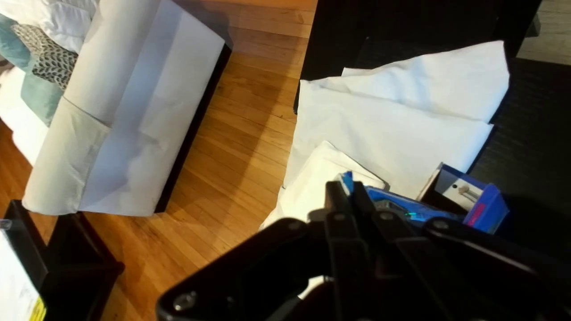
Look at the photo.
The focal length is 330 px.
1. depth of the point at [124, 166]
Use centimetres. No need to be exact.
Its depth is about 157 cm.
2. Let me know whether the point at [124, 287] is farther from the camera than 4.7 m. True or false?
false
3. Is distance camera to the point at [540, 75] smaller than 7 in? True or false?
false
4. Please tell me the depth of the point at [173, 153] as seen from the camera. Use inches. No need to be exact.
That's 70 in.
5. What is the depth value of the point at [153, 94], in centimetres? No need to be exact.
Estimated at 155 cm.
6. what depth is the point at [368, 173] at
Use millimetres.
Its depth is about 385 mm.
